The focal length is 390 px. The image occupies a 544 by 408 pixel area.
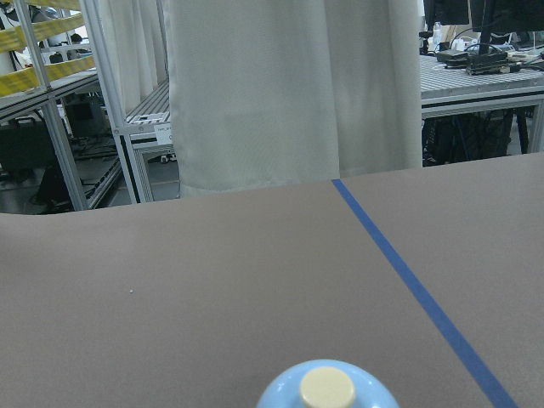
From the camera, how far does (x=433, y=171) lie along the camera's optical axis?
45.1cm

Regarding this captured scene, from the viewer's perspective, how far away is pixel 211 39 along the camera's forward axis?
2.944ft

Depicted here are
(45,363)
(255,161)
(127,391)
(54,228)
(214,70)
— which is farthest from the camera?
(255,161)

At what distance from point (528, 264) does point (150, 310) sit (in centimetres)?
26.6

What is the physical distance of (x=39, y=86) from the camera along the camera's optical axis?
1.873 m

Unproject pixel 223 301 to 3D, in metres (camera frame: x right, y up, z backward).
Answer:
(-0.033, -0.066, -0.273)

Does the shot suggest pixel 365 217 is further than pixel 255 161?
No

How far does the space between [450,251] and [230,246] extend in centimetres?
17.7

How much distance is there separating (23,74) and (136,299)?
1.905 metres

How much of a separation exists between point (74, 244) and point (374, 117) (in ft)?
2.683

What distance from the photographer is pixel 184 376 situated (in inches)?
8.50

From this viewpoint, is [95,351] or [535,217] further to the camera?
[535,217]

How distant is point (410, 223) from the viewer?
0.346 metres

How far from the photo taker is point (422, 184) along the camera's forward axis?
420 mm

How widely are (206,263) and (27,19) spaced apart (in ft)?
6.603

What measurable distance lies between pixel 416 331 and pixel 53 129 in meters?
2.174

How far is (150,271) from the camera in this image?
319mm

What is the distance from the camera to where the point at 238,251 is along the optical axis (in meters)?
0.334

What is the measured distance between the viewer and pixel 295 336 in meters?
0.236

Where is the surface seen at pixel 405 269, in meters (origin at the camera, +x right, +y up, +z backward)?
(0.096, -0.047, -0.286)

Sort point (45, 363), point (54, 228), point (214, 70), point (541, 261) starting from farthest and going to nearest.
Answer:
point (214, 70), point (54, 228), point (541, 261), point (45, 363)

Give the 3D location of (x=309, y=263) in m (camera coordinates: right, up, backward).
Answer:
(0.029, -0.045, -0.307)

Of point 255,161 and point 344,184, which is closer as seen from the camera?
point 344,184
